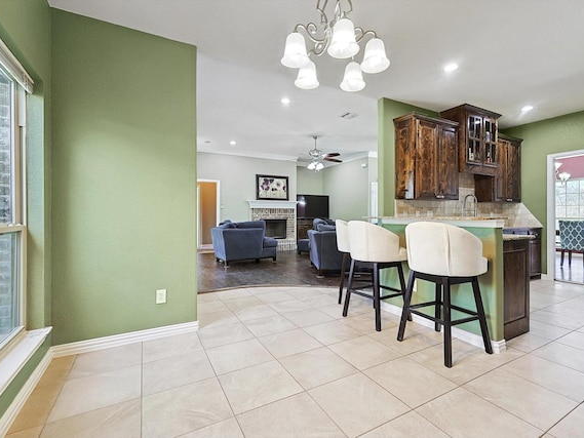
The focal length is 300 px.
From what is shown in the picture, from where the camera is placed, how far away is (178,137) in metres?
2.67

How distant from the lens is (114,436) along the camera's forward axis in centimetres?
146

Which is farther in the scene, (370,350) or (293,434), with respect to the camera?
(370,350)

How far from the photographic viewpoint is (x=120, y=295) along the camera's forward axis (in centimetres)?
248

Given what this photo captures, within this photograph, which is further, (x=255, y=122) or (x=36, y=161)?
(x=255, y=122)

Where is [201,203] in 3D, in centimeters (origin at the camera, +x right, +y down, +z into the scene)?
(-254, -44, 859)

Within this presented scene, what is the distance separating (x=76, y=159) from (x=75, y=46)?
87cm

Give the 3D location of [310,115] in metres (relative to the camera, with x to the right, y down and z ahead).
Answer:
(0.32, -1.77, 5.11)

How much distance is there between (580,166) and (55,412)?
10309mm

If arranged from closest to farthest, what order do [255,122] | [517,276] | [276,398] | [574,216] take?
[276,398] < [517,276] < [255,122] < [574,216]

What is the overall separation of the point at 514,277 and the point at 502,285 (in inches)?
10.9

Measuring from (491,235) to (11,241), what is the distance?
3384 mm

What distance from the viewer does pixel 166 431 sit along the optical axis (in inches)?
58.4

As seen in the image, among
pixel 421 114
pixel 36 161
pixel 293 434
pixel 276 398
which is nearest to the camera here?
pixel 293 434

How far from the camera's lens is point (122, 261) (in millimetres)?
2481

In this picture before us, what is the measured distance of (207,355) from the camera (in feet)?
7.45

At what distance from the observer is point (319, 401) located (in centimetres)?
169

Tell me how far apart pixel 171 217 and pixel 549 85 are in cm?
454

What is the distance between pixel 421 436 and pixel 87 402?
70.7 inches

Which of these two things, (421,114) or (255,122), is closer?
(421,114)

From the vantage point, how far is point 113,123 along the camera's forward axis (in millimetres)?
2434

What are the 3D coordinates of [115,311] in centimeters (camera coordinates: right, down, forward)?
(-142, 74, 247)

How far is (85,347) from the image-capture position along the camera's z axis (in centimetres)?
237
